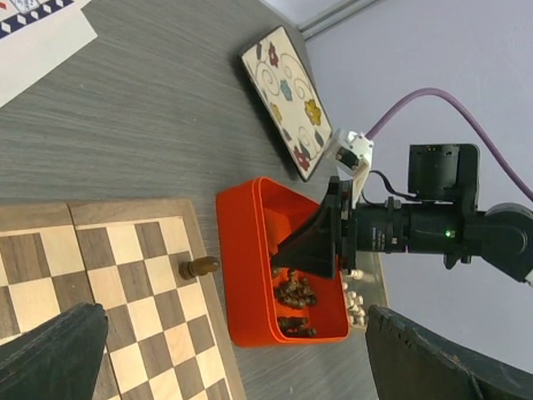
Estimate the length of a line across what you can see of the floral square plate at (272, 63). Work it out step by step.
Physical size: about 20.5 cm
Edge pixels: (261, 40), (320, 156)
Apparent size = sqrt((320 - 261)^2 + (156 - 40)^2) = 130 px
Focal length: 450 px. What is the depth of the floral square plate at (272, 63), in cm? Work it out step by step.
Depth = focal length * physical size / apparent size = 450 * 20.5 / 130 = 71.0 cm
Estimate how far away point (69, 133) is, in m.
0.370
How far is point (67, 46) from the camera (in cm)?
38.8
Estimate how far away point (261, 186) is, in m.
0.524
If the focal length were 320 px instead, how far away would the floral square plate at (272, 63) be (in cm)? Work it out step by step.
Depth = focal length * physical size / apparent size = 320 * 20.5 / 130 = 50.5 cm
